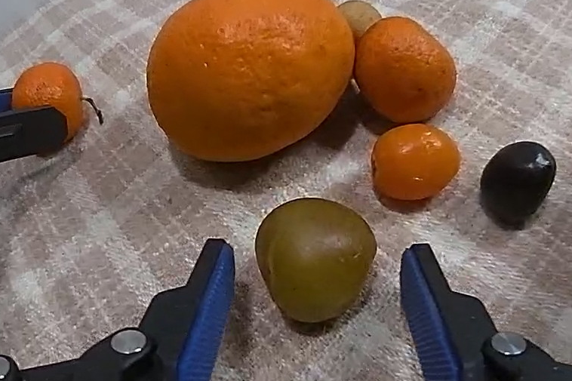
Turn this picture upside down. Is the brownish-green fruit located at x=315, y=250 then on the right or left of the dark round fruit located at x=516, y=179?
=> right
If the image's left-right axis were kept as is, which side of the small tan round fruit located at x=361, y=15 would the dark round fruit located at x=516, y=179 be on: right or left?
=> right
Compared with the brownish-green fruit located at x=315, y=250, does the small tan round fruit located at x=361, y=15 need the focus ring turned more toward minimum focus?
=> no
